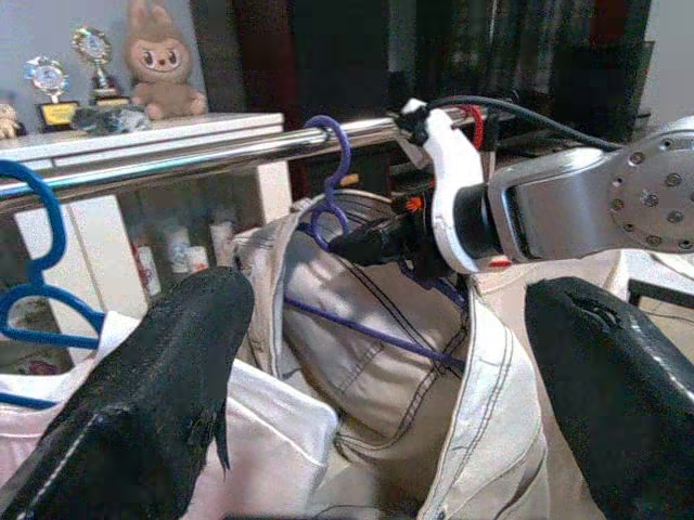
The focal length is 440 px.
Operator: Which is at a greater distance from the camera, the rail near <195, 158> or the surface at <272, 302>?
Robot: The surface at <272, 302>
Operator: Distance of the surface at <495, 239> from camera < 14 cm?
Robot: No
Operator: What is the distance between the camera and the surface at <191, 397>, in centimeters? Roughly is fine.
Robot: ~7 cm
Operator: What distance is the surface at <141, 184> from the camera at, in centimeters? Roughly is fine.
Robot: ~25 cm
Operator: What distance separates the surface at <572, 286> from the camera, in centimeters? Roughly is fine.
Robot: ~9 cm
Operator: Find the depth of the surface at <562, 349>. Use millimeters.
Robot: ~85 mm
